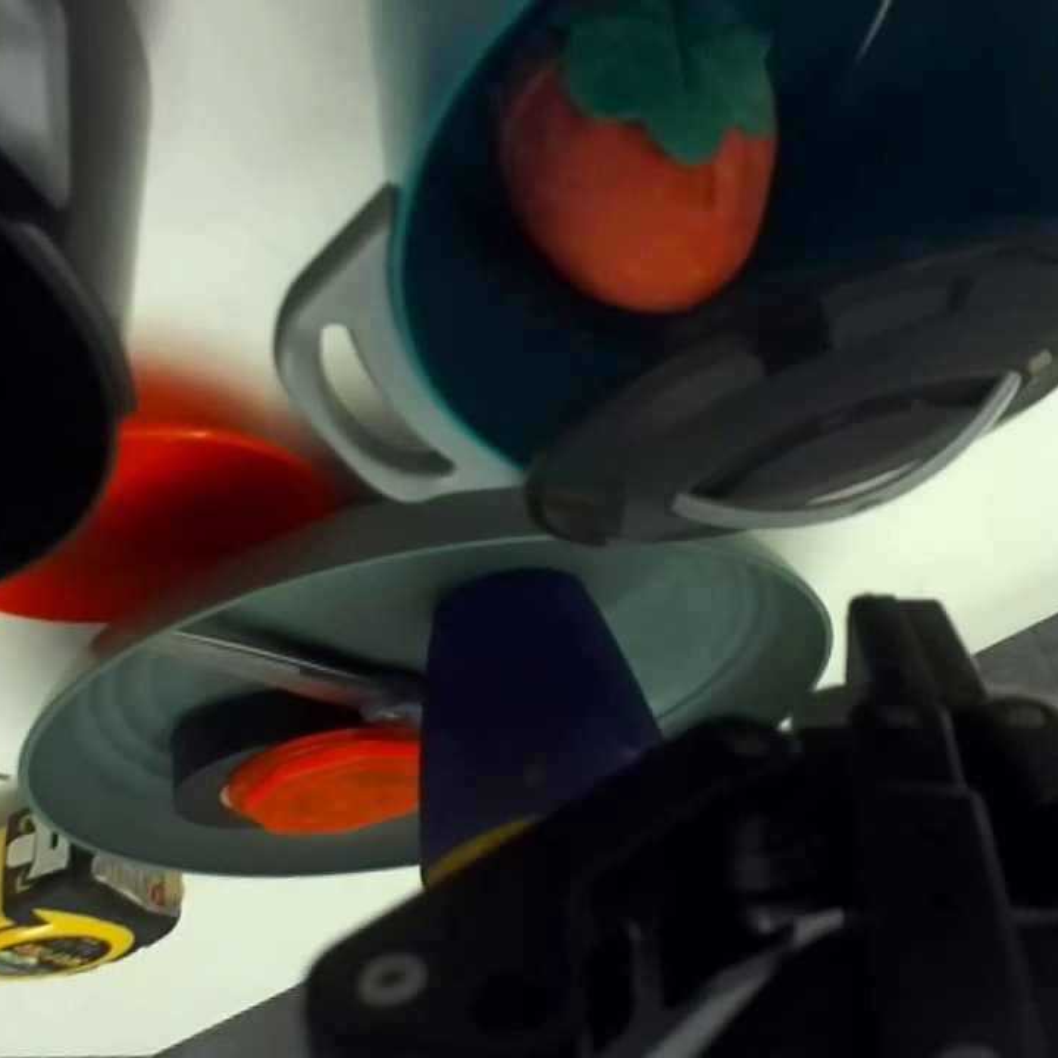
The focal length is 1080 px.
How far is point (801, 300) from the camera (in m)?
0.153
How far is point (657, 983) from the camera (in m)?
0.109
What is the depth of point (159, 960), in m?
0.556
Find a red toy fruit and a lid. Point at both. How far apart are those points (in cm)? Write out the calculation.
Red toy fruit: pixel (639, 191), depth ≈ 17.8 cm
Lid: pixel (844, 381), depth ≈ 15.6 cm
Gap across the image ≈ 4.6 cm
Depth gap = 17.8 - 15.6 = 2.2 cm
Total distance = sqrt(gap across the image^2 + depth gap^2) = sqrt(4.6^2 + 2.2^2) = 5.1 cm
